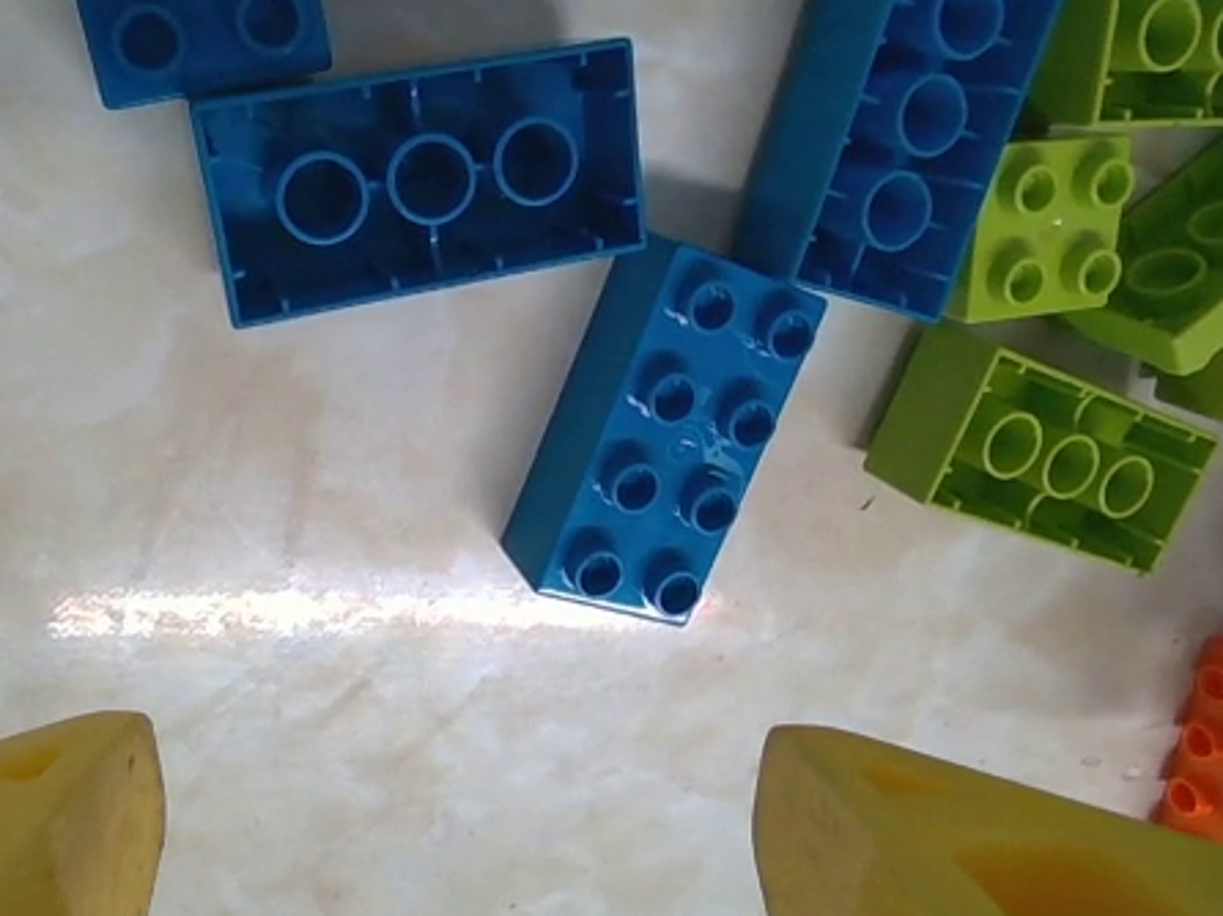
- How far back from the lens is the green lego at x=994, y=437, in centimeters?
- 20.6 cm
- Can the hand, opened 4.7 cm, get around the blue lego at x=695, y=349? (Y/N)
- Y
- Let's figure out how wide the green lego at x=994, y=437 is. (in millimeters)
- 30 mm
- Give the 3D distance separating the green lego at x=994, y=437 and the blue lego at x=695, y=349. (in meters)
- 0.072 m
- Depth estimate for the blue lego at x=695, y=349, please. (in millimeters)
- 178 mm
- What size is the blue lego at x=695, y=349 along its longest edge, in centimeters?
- 6.1 cm
